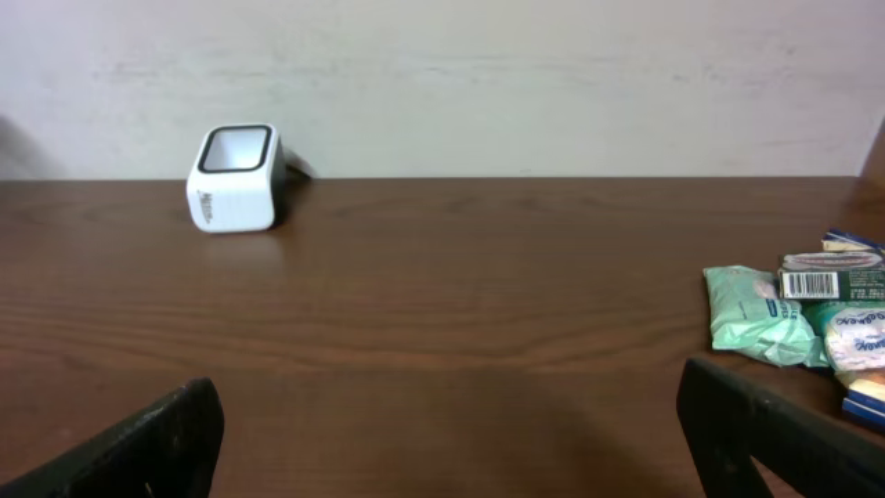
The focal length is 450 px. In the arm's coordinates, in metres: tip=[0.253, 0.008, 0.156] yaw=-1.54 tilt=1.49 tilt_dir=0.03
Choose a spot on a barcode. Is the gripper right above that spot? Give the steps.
Barcode: at (812, 282)
Spot straight below the gripper: below the image
Error right in the image: about 0.272 m
Error up in the image: about 0.208 m
Image right, in the arm's axes = (cos(yaw), sin(yaw)) = (cos(-1.54), sin(-1.54)) = (0.031, -1.000)
Image up, in the arm's axes = (-sin(yaw), cos(yaw)) = (1.000, 0.031)
Move = error right * image right + error up * image up = 0.272 * (0.031, -1.000) + 0.208 * (1.000, 0.031) = (0.216, -0.266) m
Target = tip + move = (0.253, 0.008) + (0.216, -0.266) = (0.469, -0.258) m
Distance to move = sqrt(0.216^2 + (-0.266)^2) = 0.343 m
Lined up (within 0.02 m)? 0.343 >= 0.02, so no
